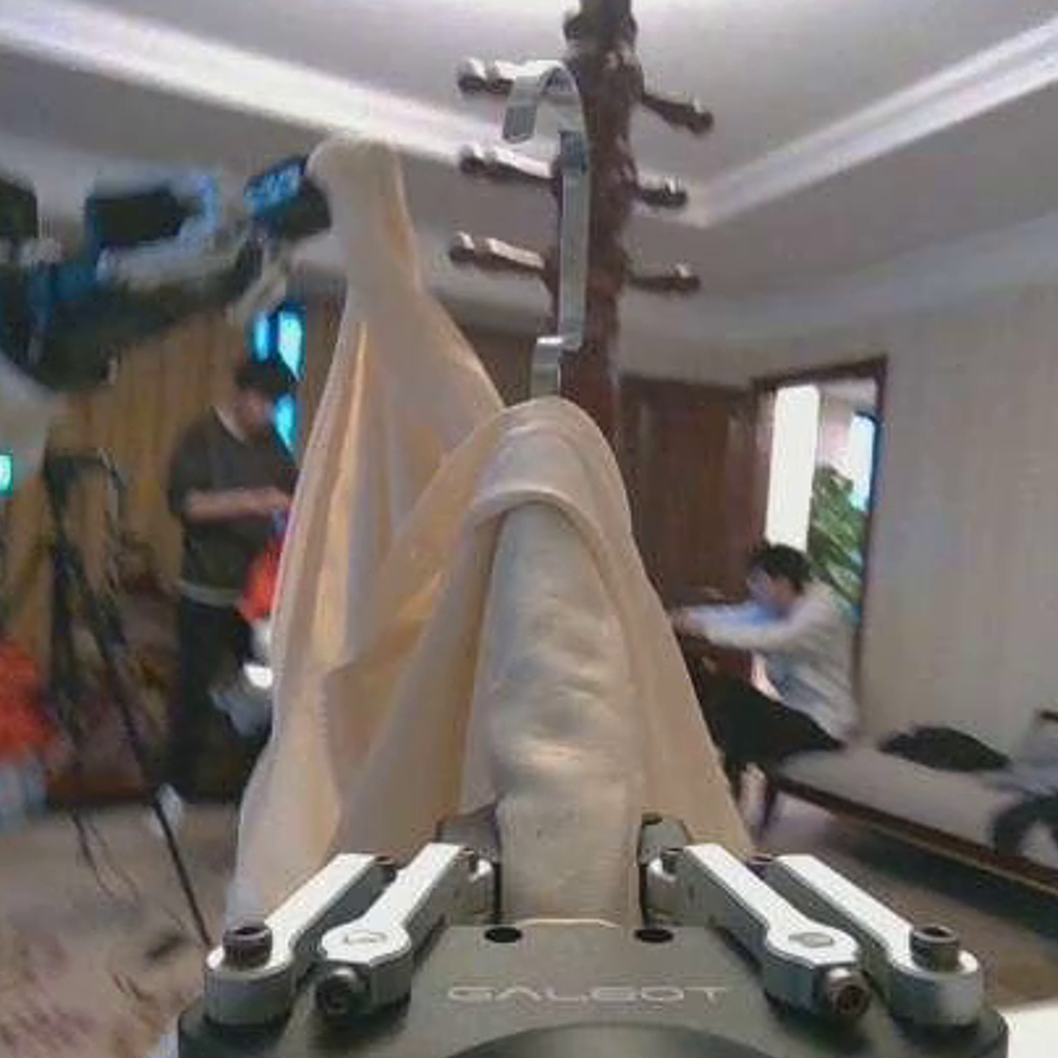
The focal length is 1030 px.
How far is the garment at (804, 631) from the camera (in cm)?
395.3
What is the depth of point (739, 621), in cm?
390.8
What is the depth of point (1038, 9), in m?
2.749
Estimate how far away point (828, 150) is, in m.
3.611
